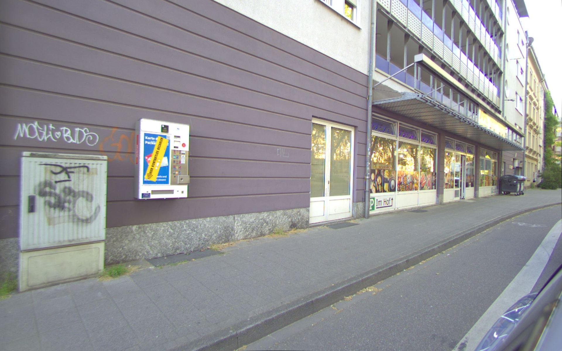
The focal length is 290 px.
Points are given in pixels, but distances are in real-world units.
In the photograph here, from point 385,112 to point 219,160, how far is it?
6131mm

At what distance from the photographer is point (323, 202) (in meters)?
7.09

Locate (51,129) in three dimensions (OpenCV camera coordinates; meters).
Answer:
(-2.60, -0.47, 3.35)

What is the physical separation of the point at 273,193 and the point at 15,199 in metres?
3.82

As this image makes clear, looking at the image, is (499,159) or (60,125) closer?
(60,125)

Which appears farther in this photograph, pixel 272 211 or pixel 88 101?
pixel 272 211

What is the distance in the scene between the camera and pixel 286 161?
5.98 m

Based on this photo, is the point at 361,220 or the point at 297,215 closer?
the point at 297,215

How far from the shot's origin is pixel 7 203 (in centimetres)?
311

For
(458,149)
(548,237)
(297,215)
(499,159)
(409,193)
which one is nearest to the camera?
(297,215)

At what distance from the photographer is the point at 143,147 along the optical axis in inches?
149

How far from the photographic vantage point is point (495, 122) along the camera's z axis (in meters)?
13.8

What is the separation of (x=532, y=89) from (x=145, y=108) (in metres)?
40.5

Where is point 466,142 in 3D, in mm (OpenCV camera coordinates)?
(10301, -1526, 15792)

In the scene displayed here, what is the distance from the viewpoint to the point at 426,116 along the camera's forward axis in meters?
10.8

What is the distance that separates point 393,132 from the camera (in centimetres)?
959

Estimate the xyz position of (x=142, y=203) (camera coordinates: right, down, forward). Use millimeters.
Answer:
(-1868, 424, 4043)

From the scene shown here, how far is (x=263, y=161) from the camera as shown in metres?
5.57

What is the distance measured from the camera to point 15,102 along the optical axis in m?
3.14

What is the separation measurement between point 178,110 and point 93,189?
1.64 m

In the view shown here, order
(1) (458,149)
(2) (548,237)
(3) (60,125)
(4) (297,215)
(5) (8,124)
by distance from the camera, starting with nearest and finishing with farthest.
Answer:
(5) (8,124) < (3) (60,125) < (4) (297,215) < (2) (548,237) < (1) (458,149)

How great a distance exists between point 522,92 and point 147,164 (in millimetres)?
34776

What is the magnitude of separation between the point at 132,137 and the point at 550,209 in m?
17.2
